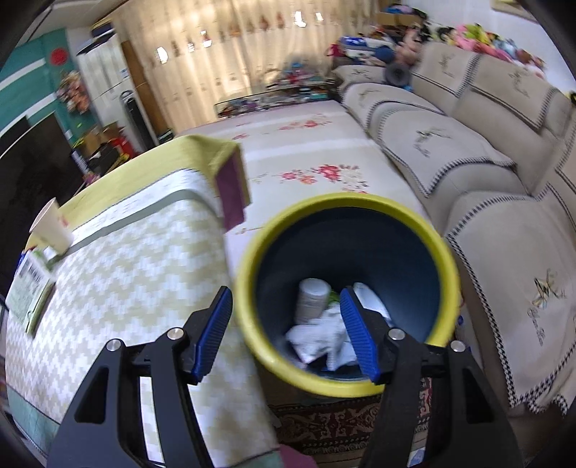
Does pixel (233, 354) fall at a range of less than 30 centimetres from the camera? Return JSON.
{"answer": true}
In this image, is pixel (359, 158) over 87 centimetres away from the camera? Return JSON.
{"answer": true}
For this image, determine the depth of pixel (273, 229). (in cm) Roughly is fine. Return JSON.
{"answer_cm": 26}
What is the distance between pixel (347, 159) and pixel (255, 105), measured point to point, in cm? Roughly is fine. Return JSON.
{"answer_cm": 148}
